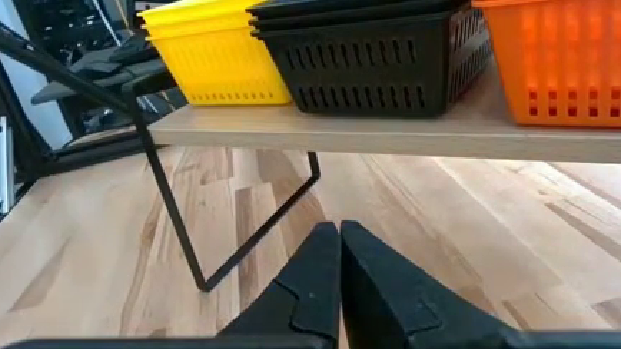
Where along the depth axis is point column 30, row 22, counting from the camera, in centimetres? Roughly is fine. Point column 30, row 22 appears at a camera distance of 340 cm.
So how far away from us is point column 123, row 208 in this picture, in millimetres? The depth of point column 123, row 208 is 579 mm.
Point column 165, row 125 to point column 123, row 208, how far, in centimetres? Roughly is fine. The distance separating point column 165, row 125 and point column 123, row 208 is roughly 29 cm.
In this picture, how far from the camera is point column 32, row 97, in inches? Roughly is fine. In camera coordinates, point column 32, row 97 has a depth of 29 in.
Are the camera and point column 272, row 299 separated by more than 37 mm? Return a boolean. True
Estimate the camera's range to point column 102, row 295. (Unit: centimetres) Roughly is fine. Along the camera's viewing axis, point column 102, row 295 is 42 cm out.
